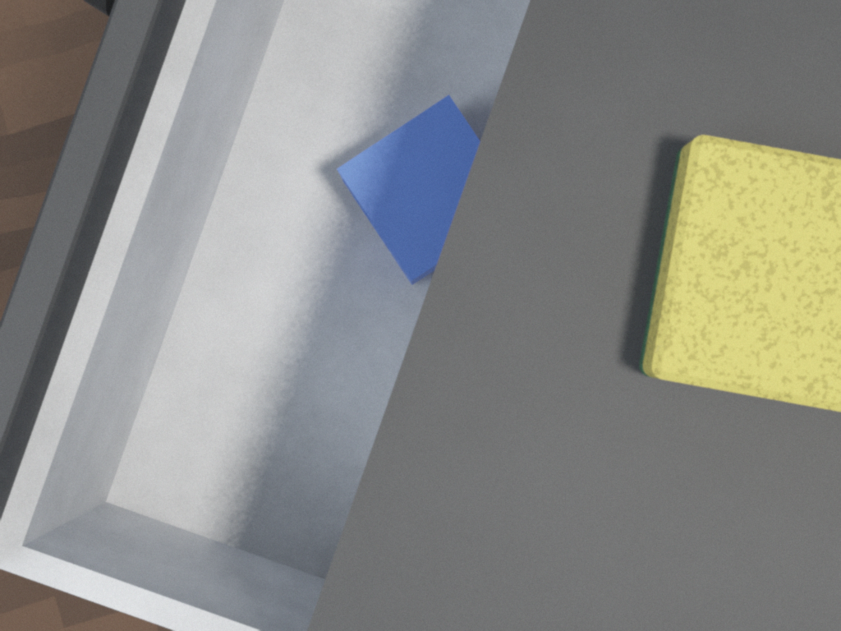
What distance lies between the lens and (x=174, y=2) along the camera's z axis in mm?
439

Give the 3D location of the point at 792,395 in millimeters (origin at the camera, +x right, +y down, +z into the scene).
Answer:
(89, 19, 383)

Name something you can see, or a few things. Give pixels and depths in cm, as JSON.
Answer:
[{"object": "block", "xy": [415, 184], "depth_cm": 52.9}]

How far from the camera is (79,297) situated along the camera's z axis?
1.478 ft

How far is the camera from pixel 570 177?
40.9 centimetres

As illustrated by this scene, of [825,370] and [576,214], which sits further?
[576,214]

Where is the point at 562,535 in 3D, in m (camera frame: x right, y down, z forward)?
(0.036, 0.056, 0.408)

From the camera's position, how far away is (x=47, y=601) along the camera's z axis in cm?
151.0

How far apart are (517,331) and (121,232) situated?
0.396ft

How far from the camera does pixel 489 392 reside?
1.339ft

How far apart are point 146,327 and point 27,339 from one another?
107mm

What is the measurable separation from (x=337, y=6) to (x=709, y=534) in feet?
0.845

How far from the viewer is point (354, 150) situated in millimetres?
574

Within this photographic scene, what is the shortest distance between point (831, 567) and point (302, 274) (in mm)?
235

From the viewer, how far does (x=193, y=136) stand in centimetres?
49.2

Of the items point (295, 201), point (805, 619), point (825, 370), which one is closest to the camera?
point (825, 370)

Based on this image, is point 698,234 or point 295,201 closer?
point 698,234

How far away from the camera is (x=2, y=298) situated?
151.4 centimetres
